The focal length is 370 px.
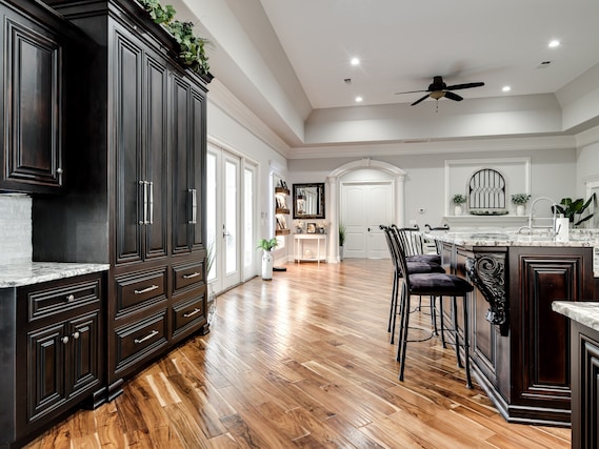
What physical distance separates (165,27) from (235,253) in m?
3.93

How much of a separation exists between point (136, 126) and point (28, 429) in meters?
1.83

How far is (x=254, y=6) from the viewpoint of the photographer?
4417mm

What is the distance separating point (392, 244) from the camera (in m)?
2.96

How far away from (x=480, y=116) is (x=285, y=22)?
18.6 feet

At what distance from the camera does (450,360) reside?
294cm

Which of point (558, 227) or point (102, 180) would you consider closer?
point (102, 180)

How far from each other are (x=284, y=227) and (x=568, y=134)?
6.95 meters

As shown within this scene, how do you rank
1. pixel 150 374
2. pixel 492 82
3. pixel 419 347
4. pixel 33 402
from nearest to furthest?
pixel 33 402, pixel 150 374, pixel 419 347, pixel 492 82

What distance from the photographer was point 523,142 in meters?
9.10

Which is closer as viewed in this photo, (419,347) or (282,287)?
(419,347)

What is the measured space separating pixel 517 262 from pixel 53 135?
2786 millimetres

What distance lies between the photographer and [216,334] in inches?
138

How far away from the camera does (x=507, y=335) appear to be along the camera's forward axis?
213 cm

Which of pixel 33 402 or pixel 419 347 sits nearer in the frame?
pixel 33 402

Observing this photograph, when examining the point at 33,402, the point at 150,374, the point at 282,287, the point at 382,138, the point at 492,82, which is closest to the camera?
the point at 33,402

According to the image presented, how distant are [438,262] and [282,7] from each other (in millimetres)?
3663

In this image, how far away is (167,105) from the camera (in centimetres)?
286

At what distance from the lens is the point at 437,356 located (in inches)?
119

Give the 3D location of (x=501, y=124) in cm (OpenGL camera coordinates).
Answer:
(459, 228, -851)

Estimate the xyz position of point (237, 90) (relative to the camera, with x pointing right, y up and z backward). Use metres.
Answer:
(-0.91, 1.96, -5.34)

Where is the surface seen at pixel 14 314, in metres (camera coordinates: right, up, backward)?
(-1.32, -0.42, -1.65)

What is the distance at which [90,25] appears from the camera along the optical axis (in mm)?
2187
